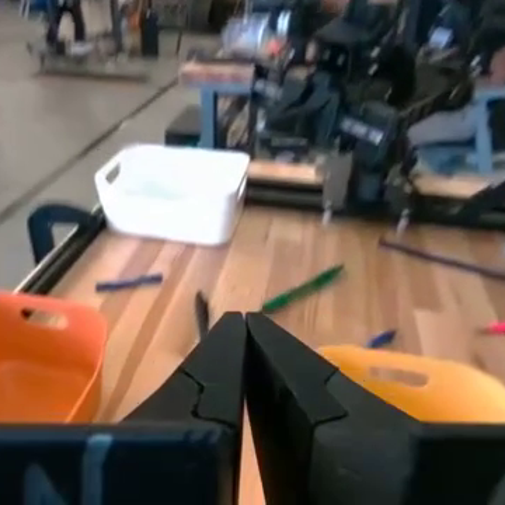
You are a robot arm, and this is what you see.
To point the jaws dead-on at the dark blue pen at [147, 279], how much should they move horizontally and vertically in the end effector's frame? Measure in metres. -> 0.085m to the left and 0.157m down
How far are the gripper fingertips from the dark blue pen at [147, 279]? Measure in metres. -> 0.445m
